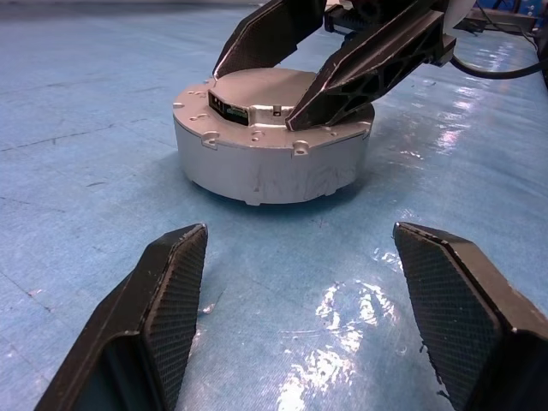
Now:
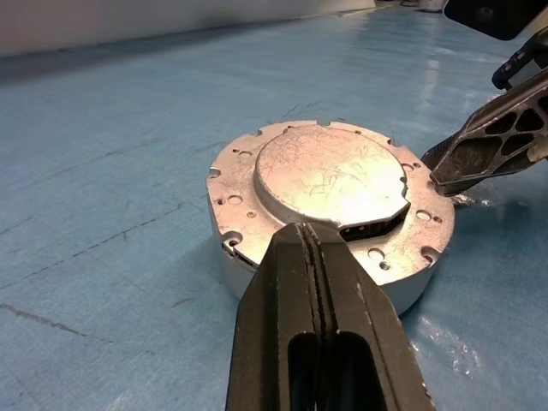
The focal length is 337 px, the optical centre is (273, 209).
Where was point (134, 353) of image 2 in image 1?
[47, 210]
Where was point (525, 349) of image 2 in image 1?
[371, 225]
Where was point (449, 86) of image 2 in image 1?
hidden
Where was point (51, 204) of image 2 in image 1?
out of view
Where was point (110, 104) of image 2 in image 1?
[59, 51]
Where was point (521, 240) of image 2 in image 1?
[397, 166]
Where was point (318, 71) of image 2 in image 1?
hidden
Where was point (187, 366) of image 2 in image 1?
[92, 220]
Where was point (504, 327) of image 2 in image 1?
[361, 213]
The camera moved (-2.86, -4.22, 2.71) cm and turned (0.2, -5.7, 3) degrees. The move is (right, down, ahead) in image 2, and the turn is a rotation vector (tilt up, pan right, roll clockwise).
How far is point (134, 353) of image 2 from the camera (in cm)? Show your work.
Match in image 1: (47, 210)
Lens distortion: small
Without the rotation = (47, 210) rotated by (-0.2, 5.7, -3) degrees = (93, 221)
Parallax in y = 221 - 353 = -132 px
Pixels from centre = 221 - 209 = 12 px
Depth = (focal length × move down - pixels from centre × move ahead) / parallax = (337 × (-4.22) - 12 × 2.71) / (-132) = (-1422.14 - 32.52) / (-132) = -1454.66 / (-132) = 11.0 cm
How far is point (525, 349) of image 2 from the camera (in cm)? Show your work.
Match in image 1: (371, 225)
Lens distortion: small
Without the rotation = (371, 225) rotated by (-0.2, 5.7, -3) degrees = (409, 221)
Parallax in y = 221 - 349 = -128 px
Pixels from centre = 221 - 209 = 12 px
Depth = (focal length × move down - pixels from centre × move ahead) / parallax = (337 × (-4.22) - 12 × 2.71) / (-128) = (-1422.14 - 32.52) / (-128) = -1454.66 / (-128) = 11.4 cm
